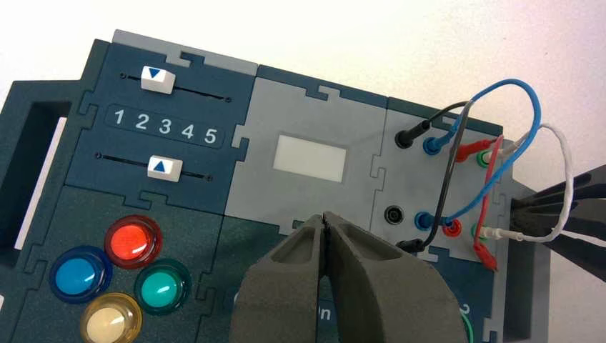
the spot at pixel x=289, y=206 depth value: 20.5 cm
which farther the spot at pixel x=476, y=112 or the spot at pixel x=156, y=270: The spot at pixel x=476, y=112
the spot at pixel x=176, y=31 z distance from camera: 29.7 cm
